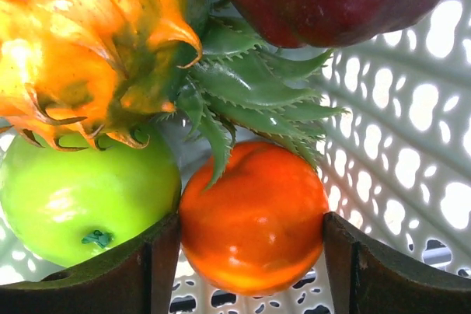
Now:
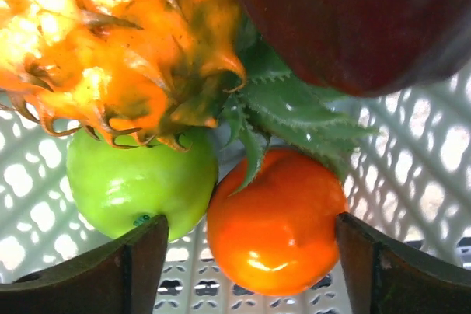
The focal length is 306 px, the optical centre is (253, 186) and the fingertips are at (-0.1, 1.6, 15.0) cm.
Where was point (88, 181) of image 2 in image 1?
[25, 200]
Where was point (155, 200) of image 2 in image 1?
[110, 213]
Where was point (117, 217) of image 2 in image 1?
[66, 238]
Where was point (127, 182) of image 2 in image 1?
[74, 193]
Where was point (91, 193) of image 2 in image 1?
[28, 214]
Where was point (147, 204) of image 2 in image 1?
[100, 218]
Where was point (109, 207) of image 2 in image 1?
[56, 226]
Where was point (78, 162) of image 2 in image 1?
[11, 179]
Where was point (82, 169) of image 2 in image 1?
[18, 187]
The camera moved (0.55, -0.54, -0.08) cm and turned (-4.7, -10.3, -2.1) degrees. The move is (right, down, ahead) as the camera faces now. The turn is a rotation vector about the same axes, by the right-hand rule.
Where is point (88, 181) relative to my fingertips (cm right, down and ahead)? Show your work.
In image 1: (25, 200)
Lens distortion: small, but the shift is too small to rely on once the turn is undone
Estimated depth ≈ 13.4 cm
Right of the camera = (x - centre x) * depth / focal length = (88 - 253) * 13.4 / 306 = -7.2 cm
Down from the camera = (y - centre y) * depth / focal length = (181 - 186) * 13.4 / 306 = -0.2 cm
Offset = (right, down, depth) - fingertips = (-7.2, -0.2, 13.4) - (-0.1, 1.6, 15.0) = (-7.1, -1.8, -1.6) cm
Would closing now pinch that exact spot? no
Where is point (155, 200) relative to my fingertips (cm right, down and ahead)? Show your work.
In image 1: (110, 213)
Lens distortion: too large to triangulate
Estimated depth ≈ 14.0 cm
Right of the camera = (x - centre x) * depth / focal length = (155 - 253) * 14.0 / 306 = -4.5 cm
Down from the camera = (y - centre y) * depth / focal length = (200 - 186) * 14.0 / 306 = 0.6 cm
Offset = (right, down, depth) - fingertips = (-4.5, 0.6, 14.0) - (-0.1, 1.6, 15.0) = (-4.4, -1.0, -1.0) cm
Would closing now pinch that exact spot? maybe
